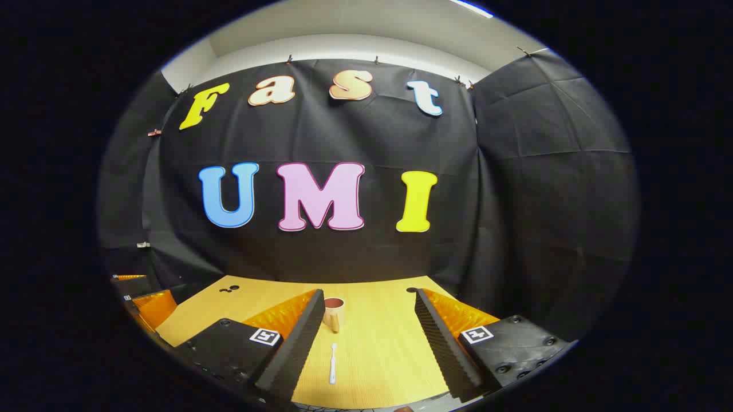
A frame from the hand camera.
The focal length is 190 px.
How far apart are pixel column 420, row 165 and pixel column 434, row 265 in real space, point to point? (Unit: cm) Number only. 56.9
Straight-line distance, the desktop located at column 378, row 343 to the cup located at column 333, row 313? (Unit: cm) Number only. 16.4
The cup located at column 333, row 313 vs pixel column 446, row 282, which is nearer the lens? cup located at column 333, row 313
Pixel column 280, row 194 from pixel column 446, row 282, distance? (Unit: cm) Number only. 94.4
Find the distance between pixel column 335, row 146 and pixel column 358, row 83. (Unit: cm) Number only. 43.2
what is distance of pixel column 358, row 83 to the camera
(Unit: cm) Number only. 71.4
